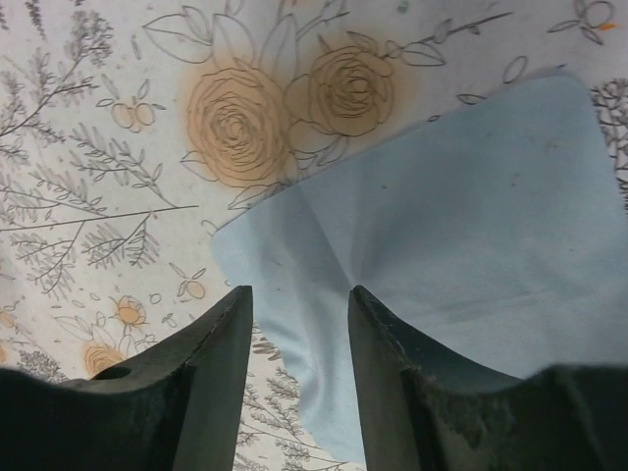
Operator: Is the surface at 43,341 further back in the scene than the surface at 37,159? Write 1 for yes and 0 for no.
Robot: 1
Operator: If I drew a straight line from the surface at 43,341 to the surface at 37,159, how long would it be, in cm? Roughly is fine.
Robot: 12
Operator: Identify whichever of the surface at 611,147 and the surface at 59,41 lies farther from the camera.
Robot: surface at 59,41
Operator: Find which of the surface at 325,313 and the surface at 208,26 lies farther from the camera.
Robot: surface at 325,313
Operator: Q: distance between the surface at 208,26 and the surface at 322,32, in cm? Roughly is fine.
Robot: 4
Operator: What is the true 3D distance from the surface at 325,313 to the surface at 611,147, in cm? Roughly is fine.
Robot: 11
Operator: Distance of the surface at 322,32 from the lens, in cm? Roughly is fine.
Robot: 12
